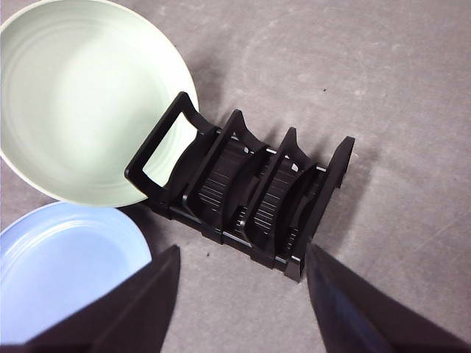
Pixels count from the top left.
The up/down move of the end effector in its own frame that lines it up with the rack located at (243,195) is 7.1 cm down.
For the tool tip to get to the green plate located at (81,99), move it 15.7 cm to the left, 2.3 cm up and 22.7 cm forward.
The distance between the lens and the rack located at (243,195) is 34.2 cm.
